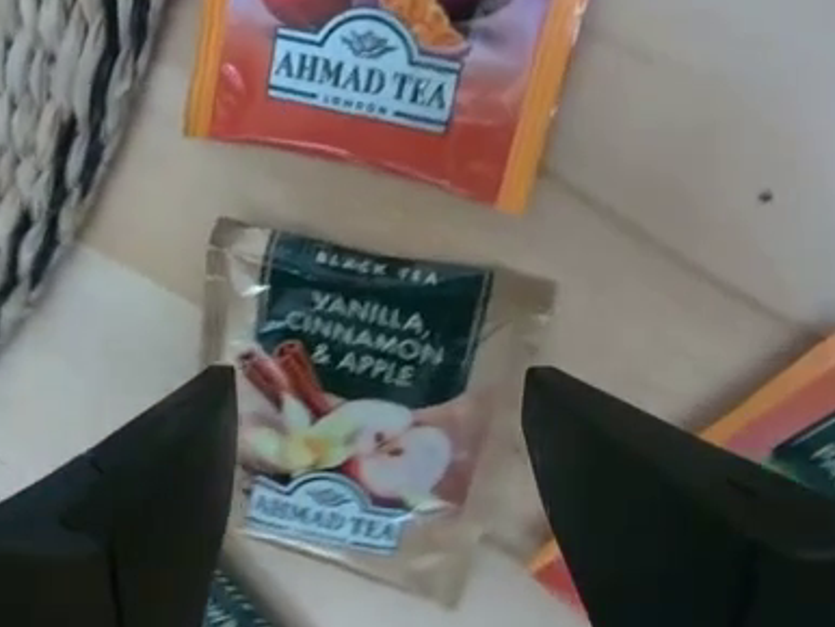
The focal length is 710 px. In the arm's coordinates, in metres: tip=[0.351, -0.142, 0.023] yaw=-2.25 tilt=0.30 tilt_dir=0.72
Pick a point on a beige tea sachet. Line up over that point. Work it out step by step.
Beige tea sachet: pixel (364, 407)
Going straight down, the gripper lands at: (414, 323)
Offset right in the image ≈ -0.009 m
Offset up in the image ≈ -0.018 m
Image right, in the arm's axes = (cos(yaw), sin(yaw)) = (cos(-2.25), sin(-2.25)) = (-0.628, -0.778)
Image up, in the arm's axes = (-sin(yaw), cos(yaw)) = (0.778, -0.628)
Move = offset right · image right + offset up · image up = -0.009 · (-0.628, -0.778) + (-0.018) · (0.778, -0.628) = (-0.008, 0.018) m
Goal = tip + move = (0.351, -0.142) + (-0.008, 0.018) = (0.343, -0.124) m
Length of the move = √((-0.008)² + 0.018²) = 0.01970 m
Already lined up (within 0.02 m)? 0.01970 < 0.02, so yes
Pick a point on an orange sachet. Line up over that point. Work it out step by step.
Orange sachet: pixel (401, 7)
Going straight down, the gripper lands at: (414, 323)
Offset right in the image ≈ -0.005 m
Offset up in the image ≈ 0.057 m
Image right, in the arm's axes = (cos(yaw), sin(yaw)) = (cos(-2.25), sin(-2.25)) = (-0.628, -0.778)
Image up, in the arm's axes = (-sin(yaw), cos(yaw)) = (0.778, -0.628)
Move = offset right · image right + offset up · image up = -0.005 · (-0.628, -0.778) + 0.057 · (0.778, -0.628) = (0.047, -0.032) m
Goal = tip + move = (0.351, -0.142) + (0.047, -0.032) = (0.398, -0.174) m
Length of the move = √(0.047² + (-0.032)²) = 0.057 m
Already lined up (within 0.02 m)? 0.057 ≥ 0.02, so no
